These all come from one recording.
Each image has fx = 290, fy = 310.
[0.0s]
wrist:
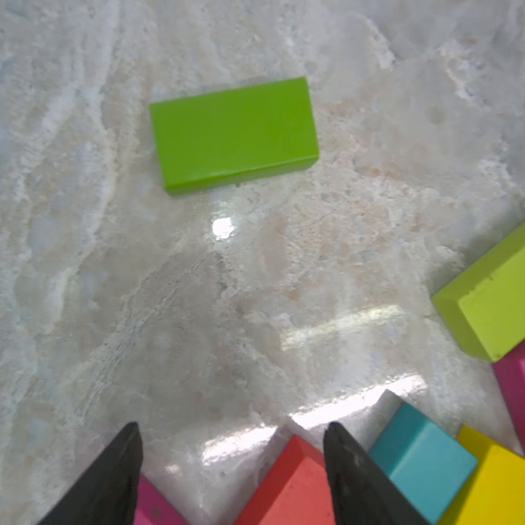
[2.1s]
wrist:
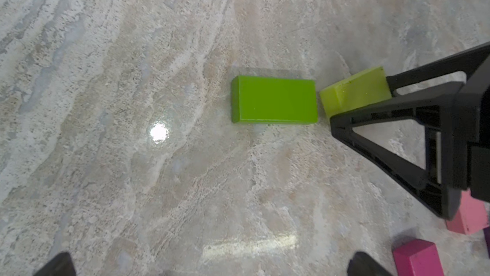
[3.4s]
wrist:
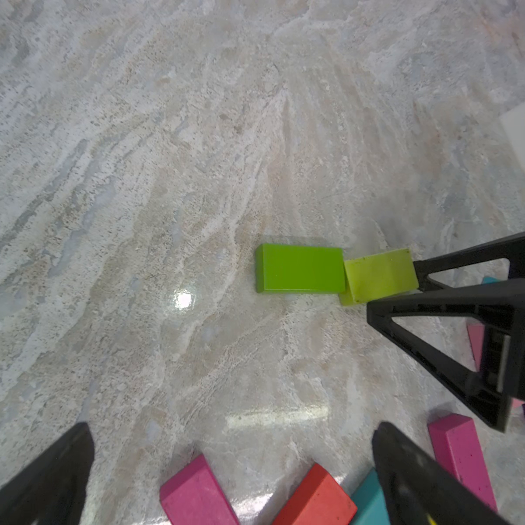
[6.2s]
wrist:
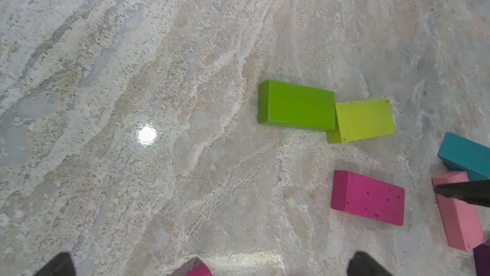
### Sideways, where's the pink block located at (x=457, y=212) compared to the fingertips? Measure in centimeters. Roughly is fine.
22 right

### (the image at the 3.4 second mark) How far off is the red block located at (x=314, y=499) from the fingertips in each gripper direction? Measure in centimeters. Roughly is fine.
5 right, 11 down and 3 forward

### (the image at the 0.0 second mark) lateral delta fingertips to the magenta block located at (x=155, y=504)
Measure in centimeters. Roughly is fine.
3 left

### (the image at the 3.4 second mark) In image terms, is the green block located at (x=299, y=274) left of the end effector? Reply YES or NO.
NO

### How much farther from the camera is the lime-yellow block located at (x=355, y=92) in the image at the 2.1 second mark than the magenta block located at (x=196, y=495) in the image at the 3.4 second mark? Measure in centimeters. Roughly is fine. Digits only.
5

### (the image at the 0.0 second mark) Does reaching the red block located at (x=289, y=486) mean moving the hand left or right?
right

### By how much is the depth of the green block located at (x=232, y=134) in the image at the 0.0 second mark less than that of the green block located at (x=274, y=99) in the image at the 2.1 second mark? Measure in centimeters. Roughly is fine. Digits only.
9

